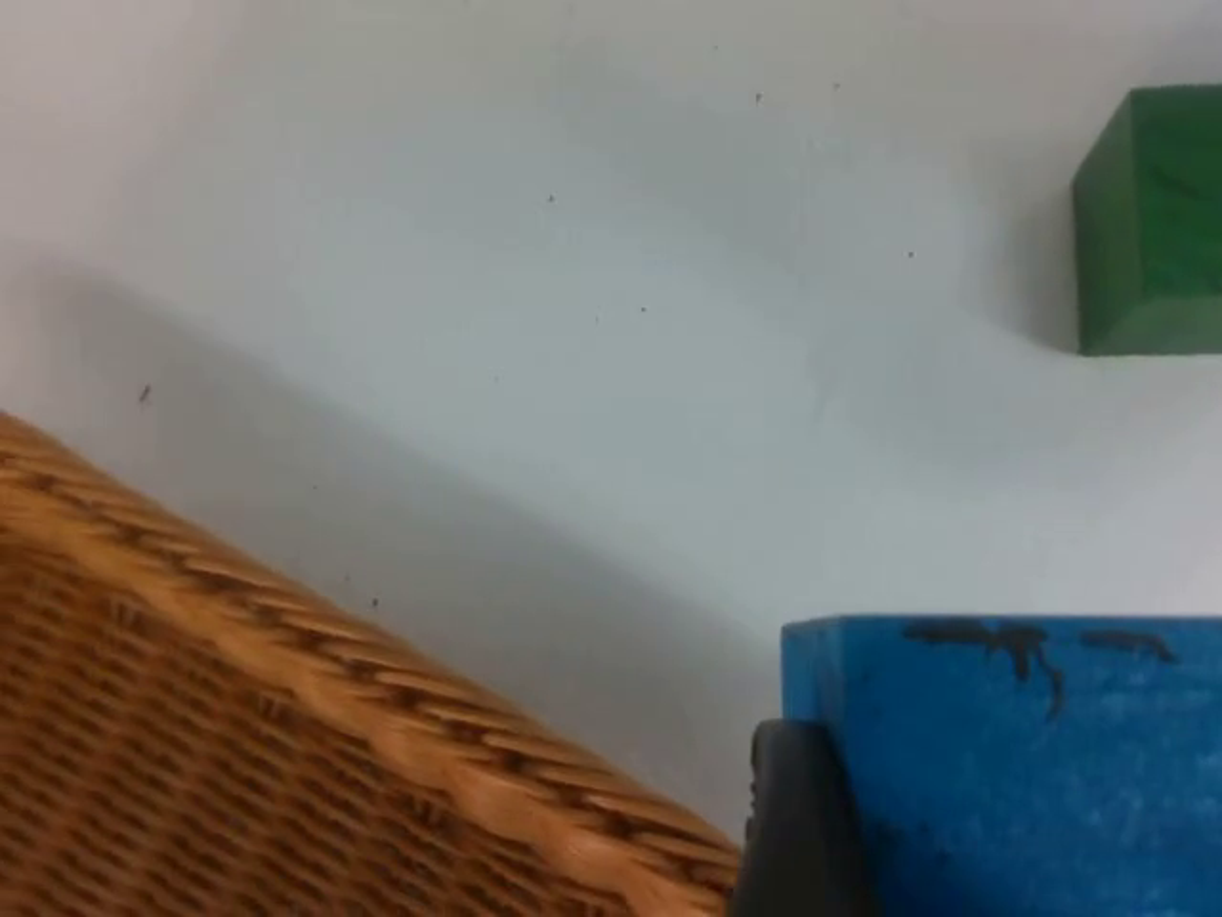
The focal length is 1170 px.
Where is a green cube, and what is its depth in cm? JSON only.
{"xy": [1150, 218], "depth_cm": 25.3}
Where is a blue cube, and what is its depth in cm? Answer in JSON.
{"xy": [1012, 767], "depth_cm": 10.1}
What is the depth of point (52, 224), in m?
0.341
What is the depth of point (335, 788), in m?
0.292
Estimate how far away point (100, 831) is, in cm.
29.8
